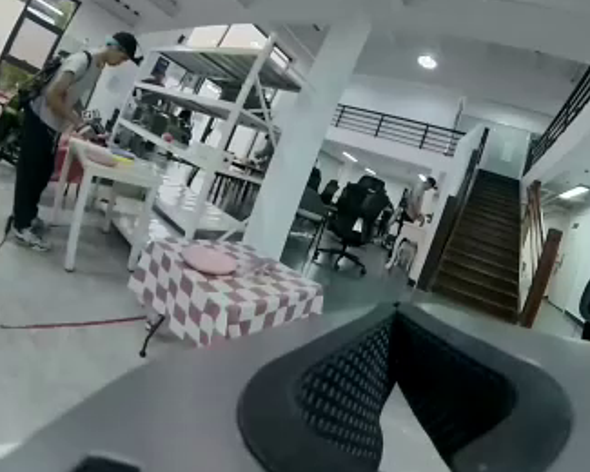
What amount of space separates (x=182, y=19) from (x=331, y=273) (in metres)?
4.339

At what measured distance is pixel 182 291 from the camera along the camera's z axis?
3.765 ft

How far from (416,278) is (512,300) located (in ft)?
4.437

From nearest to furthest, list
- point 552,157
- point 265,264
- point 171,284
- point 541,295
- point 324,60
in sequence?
1. point 171,284
2. point 265,264
3. point 324,60
4. point 541,295
5. point 552,157

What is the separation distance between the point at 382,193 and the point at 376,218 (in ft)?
1.042

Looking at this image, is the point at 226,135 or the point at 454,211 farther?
the point at 454,211

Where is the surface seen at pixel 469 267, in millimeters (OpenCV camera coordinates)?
(2383, 558, 3378)

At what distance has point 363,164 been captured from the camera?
19.994 ft

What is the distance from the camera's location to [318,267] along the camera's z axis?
126.31 inches

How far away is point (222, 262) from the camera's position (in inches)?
53.25

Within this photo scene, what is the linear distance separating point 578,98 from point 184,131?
5186 mm

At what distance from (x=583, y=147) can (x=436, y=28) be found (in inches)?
100.31

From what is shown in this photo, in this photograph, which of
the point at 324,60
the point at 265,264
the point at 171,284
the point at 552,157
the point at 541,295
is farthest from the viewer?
the point at 552,157

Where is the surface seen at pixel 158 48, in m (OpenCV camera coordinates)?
(-1.605, -1.864, 2.553)

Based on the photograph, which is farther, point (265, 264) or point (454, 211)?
point (454, 211)

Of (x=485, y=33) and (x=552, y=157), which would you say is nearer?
(x=485, y=33)

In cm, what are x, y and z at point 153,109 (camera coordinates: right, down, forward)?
(-152.4, -119.1, 266.4)

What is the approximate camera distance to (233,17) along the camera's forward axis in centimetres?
281.5

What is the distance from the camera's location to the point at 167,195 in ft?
7.755

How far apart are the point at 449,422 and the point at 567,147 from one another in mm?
4164

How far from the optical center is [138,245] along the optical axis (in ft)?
7.182

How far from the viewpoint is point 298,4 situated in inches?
85.09

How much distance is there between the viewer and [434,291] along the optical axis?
3.193 metres
